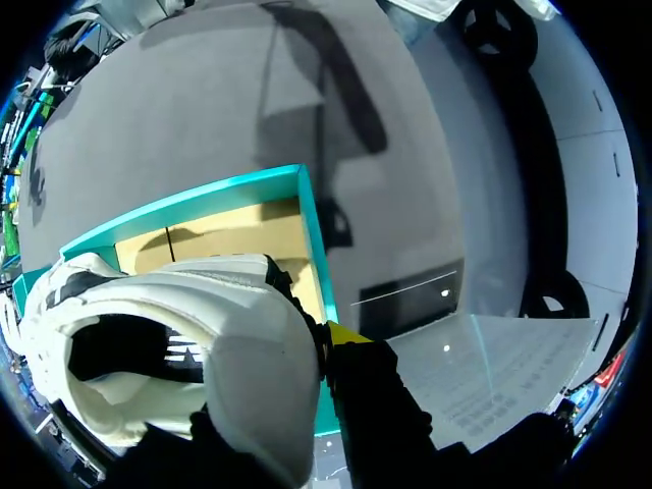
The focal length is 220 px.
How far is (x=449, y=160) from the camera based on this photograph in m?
0.317

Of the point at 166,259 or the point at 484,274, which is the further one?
the point at 484,274

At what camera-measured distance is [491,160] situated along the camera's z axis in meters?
0.328

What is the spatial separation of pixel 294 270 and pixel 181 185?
8.70 inches

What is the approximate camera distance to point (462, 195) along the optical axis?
326 millimetres

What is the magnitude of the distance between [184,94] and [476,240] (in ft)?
1.994

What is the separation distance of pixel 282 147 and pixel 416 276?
0.291 metres

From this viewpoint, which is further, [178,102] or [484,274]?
[484,274]

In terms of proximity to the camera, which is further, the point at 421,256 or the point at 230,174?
the point at 421,256

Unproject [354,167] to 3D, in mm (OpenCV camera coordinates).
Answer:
(51, -113, 302)

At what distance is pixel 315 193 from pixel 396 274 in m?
0.178

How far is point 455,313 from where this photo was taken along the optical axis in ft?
1.144

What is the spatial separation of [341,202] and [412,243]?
13.2 cm

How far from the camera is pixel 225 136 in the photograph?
277 millimetres

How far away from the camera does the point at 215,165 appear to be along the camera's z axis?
280mm

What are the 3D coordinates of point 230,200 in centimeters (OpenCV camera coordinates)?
(-9.3, -4.6, 21.1)

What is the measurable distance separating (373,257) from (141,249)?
1.262 ft

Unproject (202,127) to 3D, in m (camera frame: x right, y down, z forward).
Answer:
(-0.187, -0.185, 0.271)

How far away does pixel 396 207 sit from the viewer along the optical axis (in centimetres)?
31.4

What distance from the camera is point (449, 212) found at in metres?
0.326

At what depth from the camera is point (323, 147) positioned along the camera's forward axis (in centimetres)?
29.4
